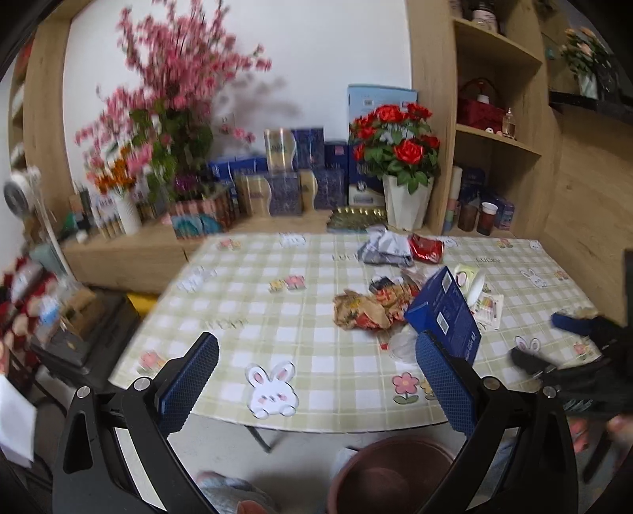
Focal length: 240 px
Query: Which has the lower depth value, the surface at column 277, row 299 or the surface at column 300, row 225? Format: JSON
Result: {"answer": "surface at column 277, row 299"}
Query: Measure the surface at column 300, row 225 to the surface at column 349, row 96, straight line. In cm, please. Format: JSON
Result: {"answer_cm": 54}
Query: i need the depth for the surface at column 146, row 388
In cm, please. Format: JSON
Result: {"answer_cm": 6}
Query: Given the surface at column 461, row 261 and the surface at column 349, row 96, return the one closer to the camera. Format: JSON
Result: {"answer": "surface at column 461, row 261"}
Query: How far back from the lens is the surface at column 391, row 432? In cm, please. Format: JSON
Result: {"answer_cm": 63}
Query: Say the depth of the surface at column 180, row 226. In cm, please. Format: JSON
Result: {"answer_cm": 77}
Query: What is the true 3D distance from the surface at column 391, row 432 to the surface at column 146, row 388? In cm, please. Format: JSON
Result: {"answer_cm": 83}
